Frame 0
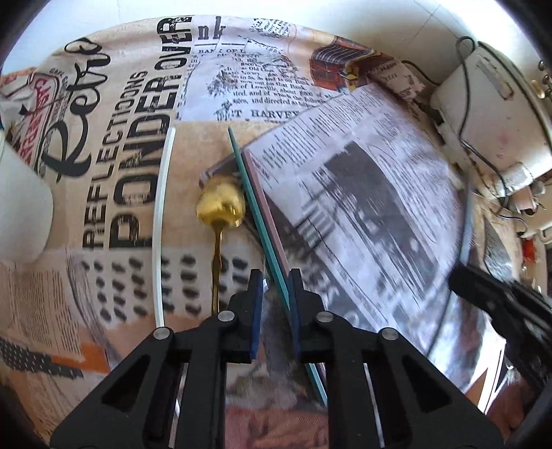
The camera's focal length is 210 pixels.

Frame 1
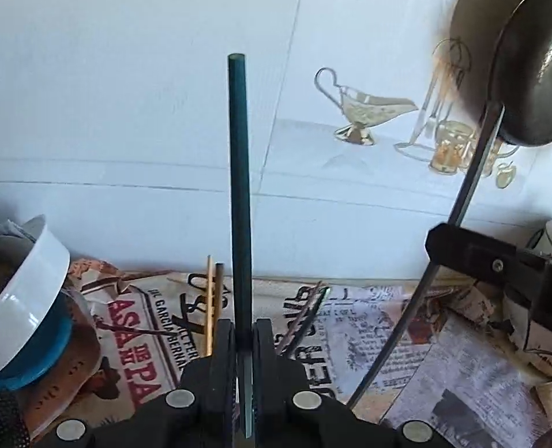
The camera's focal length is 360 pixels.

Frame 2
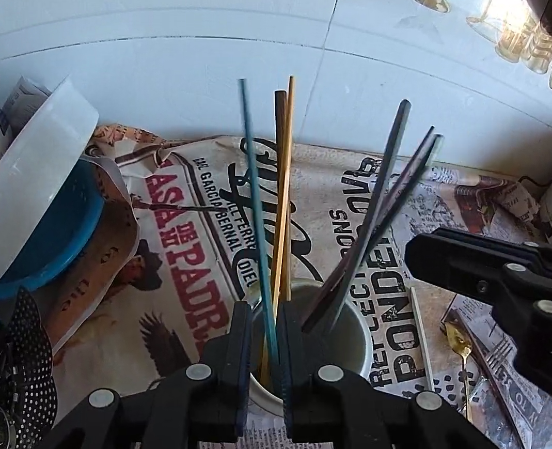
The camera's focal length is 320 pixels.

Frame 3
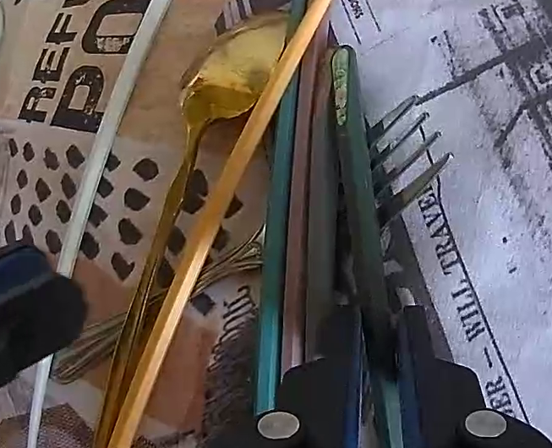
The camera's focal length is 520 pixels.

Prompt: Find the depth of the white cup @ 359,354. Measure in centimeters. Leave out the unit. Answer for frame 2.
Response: 18.1

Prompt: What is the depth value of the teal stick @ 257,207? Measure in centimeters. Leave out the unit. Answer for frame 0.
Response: 14.6

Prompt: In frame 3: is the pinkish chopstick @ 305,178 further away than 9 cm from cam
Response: yes

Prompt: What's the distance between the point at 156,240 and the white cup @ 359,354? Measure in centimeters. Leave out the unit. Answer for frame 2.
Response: 22.3

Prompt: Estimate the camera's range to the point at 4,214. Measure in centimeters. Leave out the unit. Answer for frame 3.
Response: 20.6

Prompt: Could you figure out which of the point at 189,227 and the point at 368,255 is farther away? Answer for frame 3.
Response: point at 189,227

